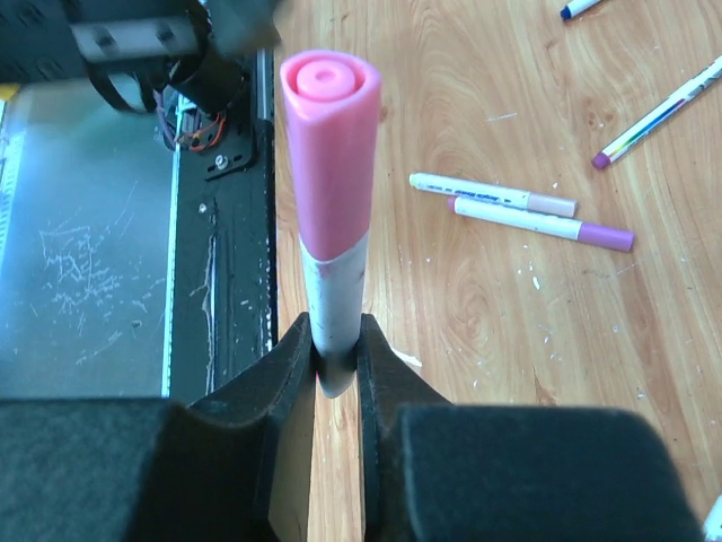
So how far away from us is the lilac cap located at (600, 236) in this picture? Its depth is about 10.8 in.
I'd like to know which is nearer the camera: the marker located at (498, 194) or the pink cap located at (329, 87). It looks like the pink cap is nearer.
